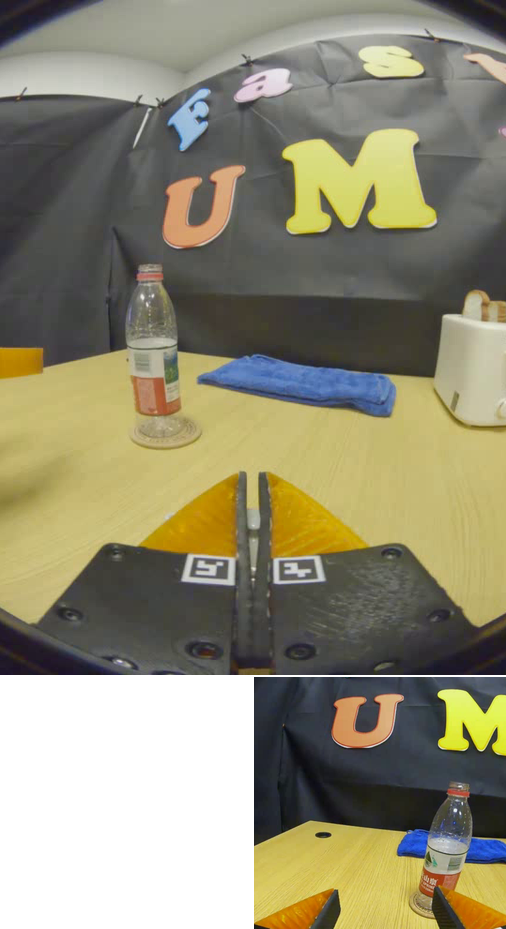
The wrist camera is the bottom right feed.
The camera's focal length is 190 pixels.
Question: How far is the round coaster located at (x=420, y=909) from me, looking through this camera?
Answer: 9.3 in.

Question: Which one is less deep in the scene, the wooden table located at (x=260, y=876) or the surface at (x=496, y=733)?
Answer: The wooden table located at (x=260, y=876).

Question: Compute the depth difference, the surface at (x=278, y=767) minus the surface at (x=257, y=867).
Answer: 16.7 in.

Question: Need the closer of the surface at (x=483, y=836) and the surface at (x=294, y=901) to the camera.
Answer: The surface at (x=294, y=901).

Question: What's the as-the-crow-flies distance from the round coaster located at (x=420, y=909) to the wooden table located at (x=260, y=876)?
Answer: 12.1 in.

